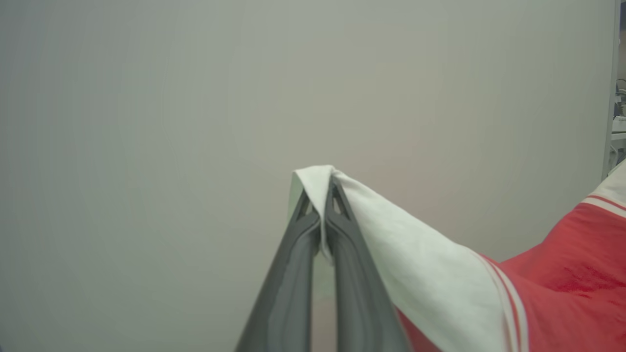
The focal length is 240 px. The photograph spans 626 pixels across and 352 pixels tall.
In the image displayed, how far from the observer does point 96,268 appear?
30.6 centimetres

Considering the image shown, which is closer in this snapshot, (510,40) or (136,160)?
(136,160)

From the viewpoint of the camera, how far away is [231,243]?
33.4 centimetres

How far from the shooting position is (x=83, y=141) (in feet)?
0.936

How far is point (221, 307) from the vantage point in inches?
13.53

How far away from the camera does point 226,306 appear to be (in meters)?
0.345

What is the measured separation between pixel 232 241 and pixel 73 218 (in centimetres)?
20.4

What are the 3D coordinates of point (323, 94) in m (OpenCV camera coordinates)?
(0.016, -0.103, 0.331)

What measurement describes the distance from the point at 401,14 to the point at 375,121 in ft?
0.654

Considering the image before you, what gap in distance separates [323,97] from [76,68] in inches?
12.05

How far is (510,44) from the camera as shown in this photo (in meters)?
0.430

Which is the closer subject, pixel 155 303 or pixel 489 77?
pixel 155 303

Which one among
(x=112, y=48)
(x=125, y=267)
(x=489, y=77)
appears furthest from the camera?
(x=489, y=77)

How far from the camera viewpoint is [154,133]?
0.299 meters

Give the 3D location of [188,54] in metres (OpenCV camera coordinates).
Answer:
(-0.155, -0.143, 0.294)

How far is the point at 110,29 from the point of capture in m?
0.274

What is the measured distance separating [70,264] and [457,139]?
23.73 inches
